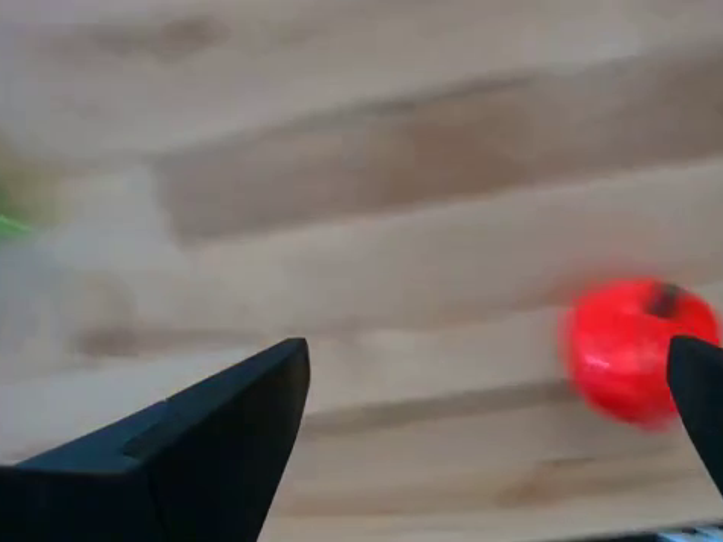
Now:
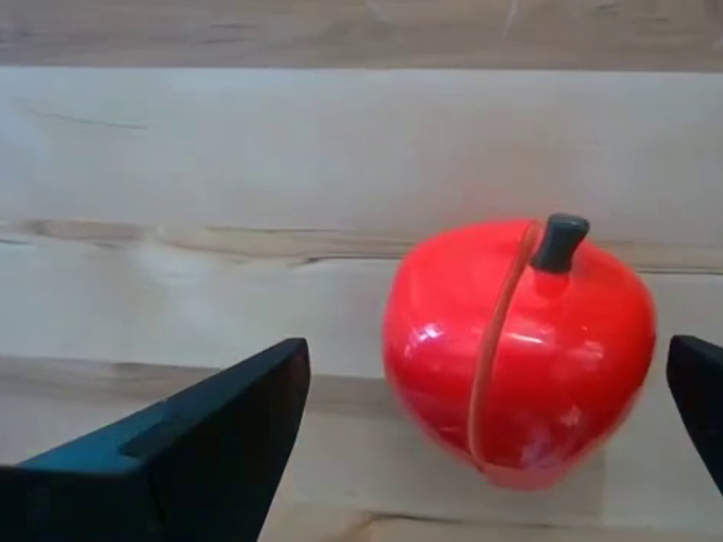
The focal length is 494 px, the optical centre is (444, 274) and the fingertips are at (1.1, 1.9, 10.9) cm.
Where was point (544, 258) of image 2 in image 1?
[656, 310]
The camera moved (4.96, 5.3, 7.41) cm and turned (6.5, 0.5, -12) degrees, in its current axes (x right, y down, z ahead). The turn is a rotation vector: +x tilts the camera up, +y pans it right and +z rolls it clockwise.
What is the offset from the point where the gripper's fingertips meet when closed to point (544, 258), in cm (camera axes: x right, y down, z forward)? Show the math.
Match in image 1: (656, 310)
Lens distortion: small
Without the rotation = (656, 310) rotated by (-6.5, -0.5, 12) degrees = (637, 410)
Shift in y = 410 - 258 = 152 px
Pixels from centre = 410 - 274 = 136 px
Depth = (focal length × move down - pixels from centre × move ahead) / shift = (494 × 5.3 - 136 × 7.41) / 152 = (2618.2 - 1007.76) / 152 = 1610.44 / 152 = 10.6 cm
Right of the camera = (x - centre x) × depth / focal length = (544 - 444) × 10.6 / 494 = 2.1 cm
Down from the camera = (y - centre y) × depth / focal length = (258 - 274) × 10.6 / 494 = -0.3 cm
From the fingertips = (right, down, depth) - fingertips = (2.1, -0.3, 10.6) - (1.1, 1.9, 10.9) = (1.0, -2.2, -0.3) cm
Would closing now pinch that exact spot? no
